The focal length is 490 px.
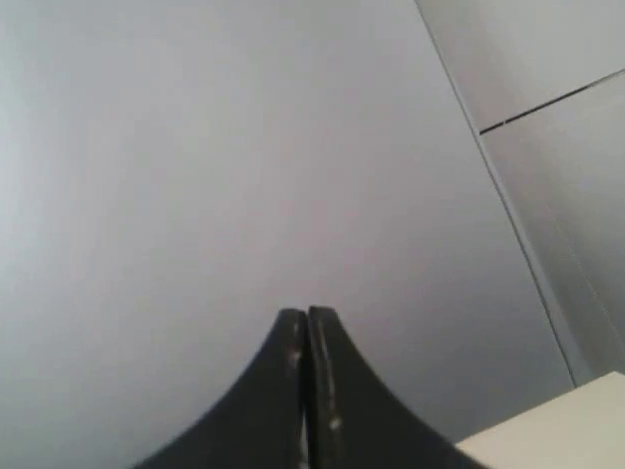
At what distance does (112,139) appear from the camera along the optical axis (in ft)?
2.472

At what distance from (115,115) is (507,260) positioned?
686 millimetres

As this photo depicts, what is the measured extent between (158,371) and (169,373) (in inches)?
0.67

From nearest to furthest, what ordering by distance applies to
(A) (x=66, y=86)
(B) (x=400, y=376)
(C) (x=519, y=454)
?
(C) (x=519, y=454), (A) (x=66, y=86), (B) (x=400, y=376)

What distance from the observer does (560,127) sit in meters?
0.878

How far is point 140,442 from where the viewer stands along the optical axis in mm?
789

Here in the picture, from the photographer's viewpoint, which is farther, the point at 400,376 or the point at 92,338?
the point at 400,376

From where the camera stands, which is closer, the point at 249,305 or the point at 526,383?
the point at 249,305

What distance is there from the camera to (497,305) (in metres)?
0.867

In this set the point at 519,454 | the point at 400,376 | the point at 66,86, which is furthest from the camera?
the point at 400,376

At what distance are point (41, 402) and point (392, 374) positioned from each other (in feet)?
1.801

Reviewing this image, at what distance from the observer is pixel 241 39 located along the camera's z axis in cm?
77.0

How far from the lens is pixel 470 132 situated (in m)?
0.847

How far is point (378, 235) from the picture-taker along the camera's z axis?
0.824m

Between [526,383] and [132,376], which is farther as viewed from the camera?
[526,383]

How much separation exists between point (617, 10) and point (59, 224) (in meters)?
0.930

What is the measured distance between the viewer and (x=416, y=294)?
0.842 m

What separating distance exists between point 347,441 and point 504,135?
96.3 centimetres

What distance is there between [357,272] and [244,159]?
0.263m

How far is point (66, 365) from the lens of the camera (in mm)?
765

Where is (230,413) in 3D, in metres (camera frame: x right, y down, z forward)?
(-0.012, 0.026, 0.075)

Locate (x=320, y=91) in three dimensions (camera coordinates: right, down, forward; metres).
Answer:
(0.013, -0.231, 0.792)

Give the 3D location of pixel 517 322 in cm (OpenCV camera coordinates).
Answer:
(35.5, 15.2, 87.4)
